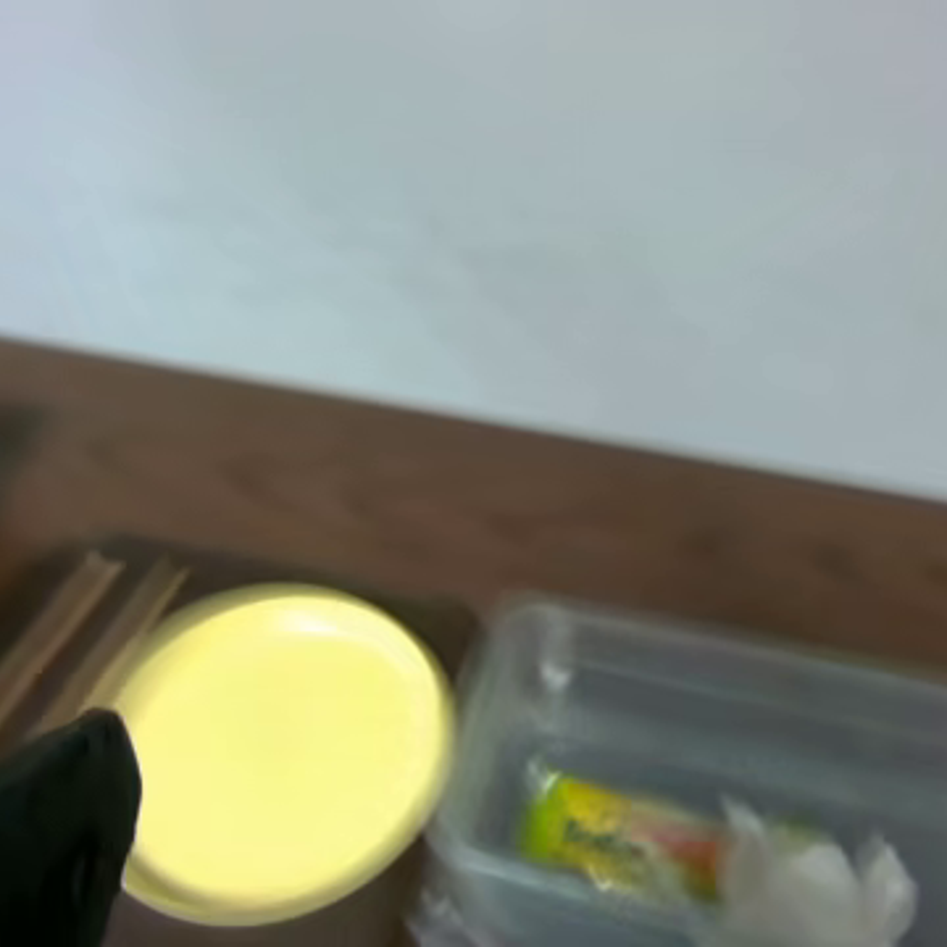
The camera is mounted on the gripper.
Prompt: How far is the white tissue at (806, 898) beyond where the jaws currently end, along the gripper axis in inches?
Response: 7.9

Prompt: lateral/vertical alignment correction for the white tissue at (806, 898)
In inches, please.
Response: 4.7 right; 10.5 down

